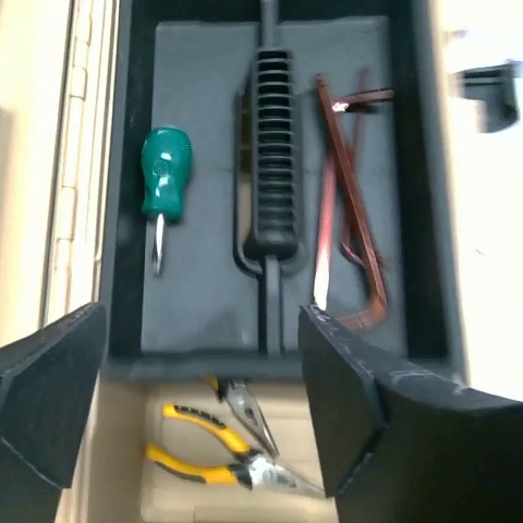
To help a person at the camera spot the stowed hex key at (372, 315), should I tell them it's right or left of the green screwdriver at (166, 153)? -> Right
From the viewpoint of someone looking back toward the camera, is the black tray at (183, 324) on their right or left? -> Right
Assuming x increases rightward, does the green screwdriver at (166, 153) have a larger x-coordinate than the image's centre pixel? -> No
